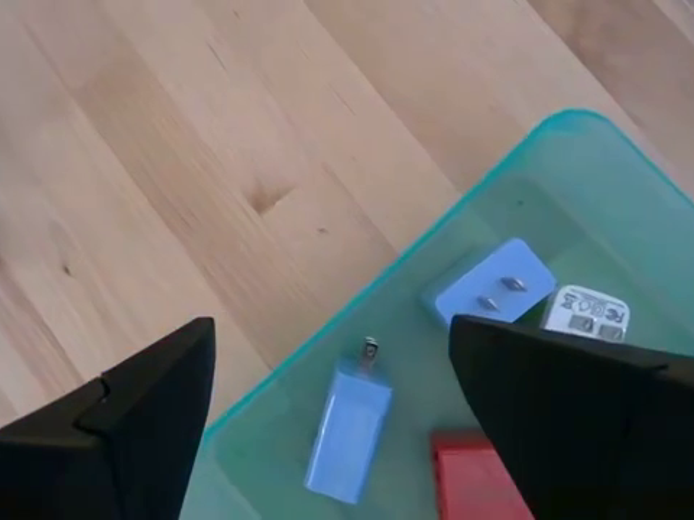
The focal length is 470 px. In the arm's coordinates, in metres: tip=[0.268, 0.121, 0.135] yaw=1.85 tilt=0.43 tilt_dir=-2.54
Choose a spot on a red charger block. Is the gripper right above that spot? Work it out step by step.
Red charger block: pixel (477, 491)
Spot straight below the gripper: (354, 304)
Gap right in the image ≈ 0.059 m
Gap up in the image ≈ -0.087 m
Image right, in the arm's axes = (cos(yaw), sin(yaw)) = (cos(1.85), sin(1.85)) = (-0.276, 0.961)
Image up, in the arm's axes = (-sin(yaw), cos(yaw)) = (-0.961, -0.276)
Move = gap right × image right + gap up × image up = 0.059 × (-0.276, 0.961) + (-0.087) × (-0.961, -0.276) = (0.067, 0.081) m
Goal = tip + move = (0.268, 0.121) + (0.067, 0.081) = (0.335, 0.202) m
Length of the move = √(0.067² + 0.081²) = 0.105 m
Lined up (within 0.02 m)? 0.105 ≥ 0.02, so no
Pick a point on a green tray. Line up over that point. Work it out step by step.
Green tray: pixel (577, 195)
Spot straight below the gripper: (354, 304)
Gap right in the image ≈ 0.119 m
Gap up in the image ≈ 0.059 m
Image right, in the arm's axes = (cos(yaw), sin(yaw)) = (cos(1.85), sin(1.85)) = (-0.276, 0.961)
Image up, in the arm's axes = (-sin(yaw), cos(yaw)) = (-0.961, -0.276)
Move = gap right × image right + gap up × image up = 0.119 × (-0.276, 0.961) + 0.059 × (-0.961, -0.276) = (-0.090, 0.098) m
Goal = tip + move = (0.268, 0.121) + (-0.090, 0.098) = (0.178, 0.219) m
Length of the move = √((-0.090)² + 0.098²) = 0.133 m
Lined up before the move (within 0.02 m)? 0.133 ≥ 0.02, so no
